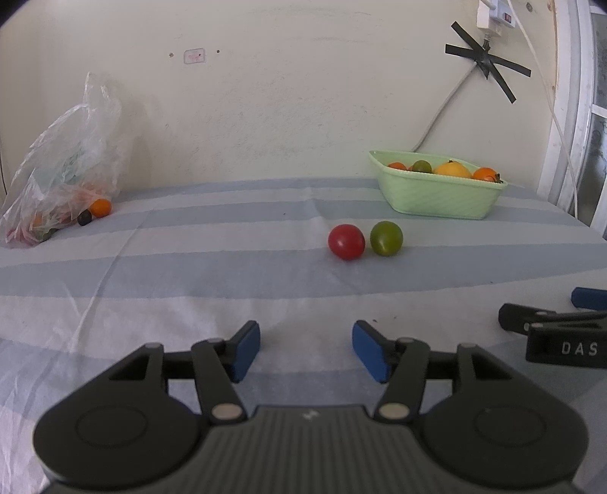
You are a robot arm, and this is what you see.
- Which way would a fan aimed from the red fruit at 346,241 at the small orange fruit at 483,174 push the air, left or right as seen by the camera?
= right
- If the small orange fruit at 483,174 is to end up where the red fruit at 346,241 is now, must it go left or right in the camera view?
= left
